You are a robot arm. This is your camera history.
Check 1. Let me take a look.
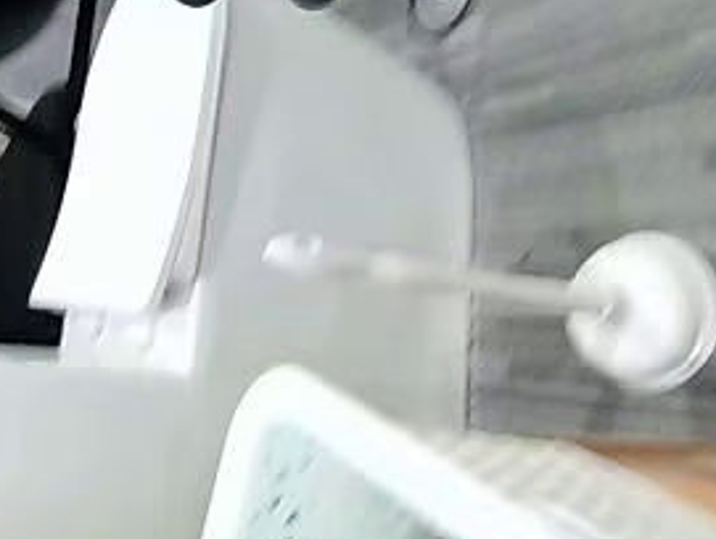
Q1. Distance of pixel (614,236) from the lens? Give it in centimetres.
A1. around 82.5 cm

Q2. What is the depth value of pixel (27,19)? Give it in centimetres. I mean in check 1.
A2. around 7.0 cm

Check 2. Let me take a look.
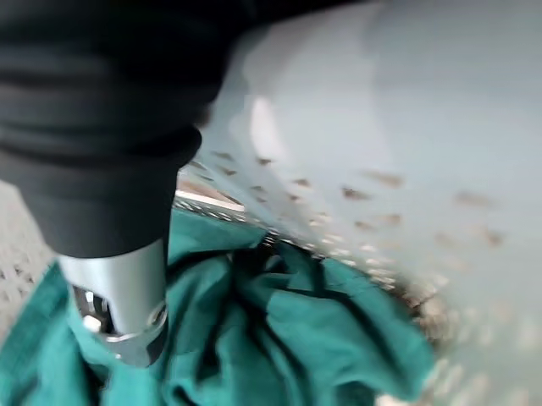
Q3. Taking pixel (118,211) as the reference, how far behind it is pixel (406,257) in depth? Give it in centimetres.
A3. around 3.3 cm

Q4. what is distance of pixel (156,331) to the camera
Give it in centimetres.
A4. around 11.1 cm

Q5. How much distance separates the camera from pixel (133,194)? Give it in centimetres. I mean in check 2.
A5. around 6.9 cm

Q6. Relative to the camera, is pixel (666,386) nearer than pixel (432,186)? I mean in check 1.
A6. yep

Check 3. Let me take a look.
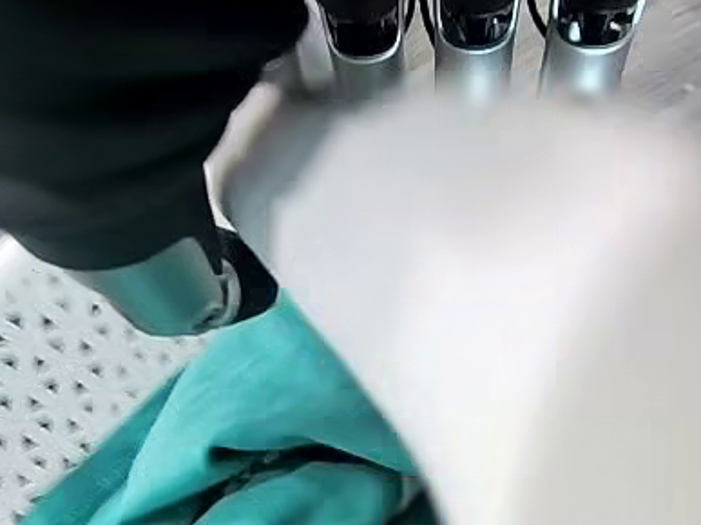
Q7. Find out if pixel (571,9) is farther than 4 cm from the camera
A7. yep

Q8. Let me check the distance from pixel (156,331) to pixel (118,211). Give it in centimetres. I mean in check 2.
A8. around 6.3 cm

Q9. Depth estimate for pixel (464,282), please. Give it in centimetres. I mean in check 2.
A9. around 10.6 cm

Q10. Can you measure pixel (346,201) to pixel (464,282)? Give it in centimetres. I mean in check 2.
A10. around 6.9 cm

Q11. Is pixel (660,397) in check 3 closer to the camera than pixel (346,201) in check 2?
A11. yep

